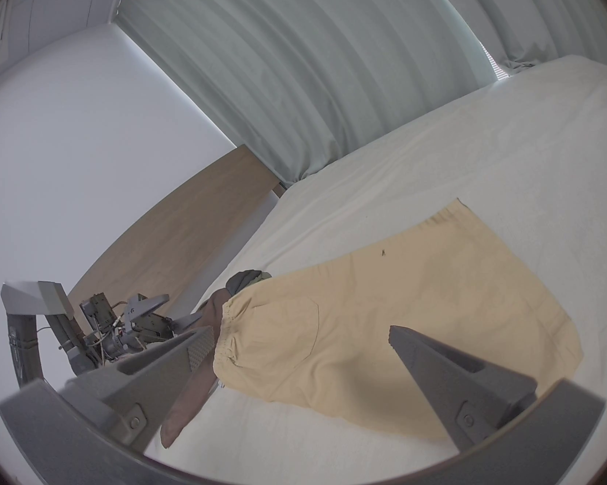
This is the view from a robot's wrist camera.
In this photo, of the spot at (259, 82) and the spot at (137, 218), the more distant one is the spot at (259, 82).
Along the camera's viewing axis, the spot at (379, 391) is 15.1 centimetres out.
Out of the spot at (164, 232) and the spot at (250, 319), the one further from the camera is the spot at (164, 232).
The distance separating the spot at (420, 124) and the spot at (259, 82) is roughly 91.5 centimetres.
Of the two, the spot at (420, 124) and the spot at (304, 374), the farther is the spot at (420, 124).
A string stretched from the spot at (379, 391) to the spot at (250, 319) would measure 26.9 centimetres.
